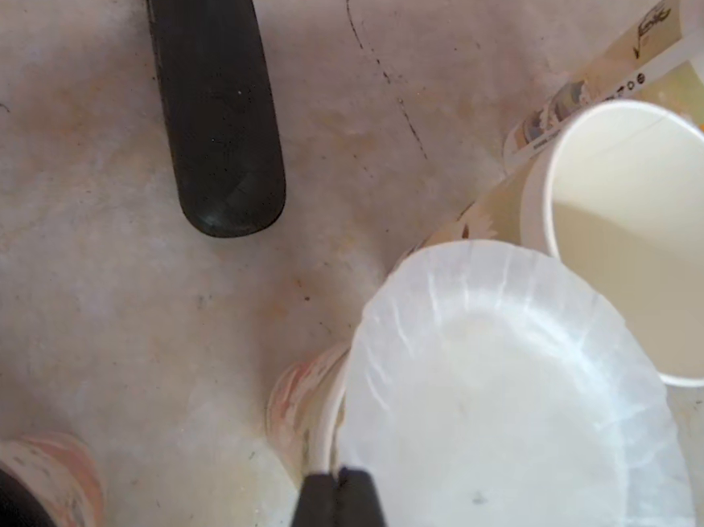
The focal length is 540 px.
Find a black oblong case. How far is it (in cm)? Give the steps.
Pixel: (209, 57)
Edge pixels: (161, 99), (268, 81)
Size in the image = √((268 - 161)² + (99 - 81)²) = 109 px
Real size ≈ 5.9 cm
Depth = focal length × real size / size in the image = 540 × 5.9 / 109 = 29.2 cm
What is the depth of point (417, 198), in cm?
34.7
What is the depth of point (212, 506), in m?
0.271
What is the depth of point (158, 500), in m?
0.265
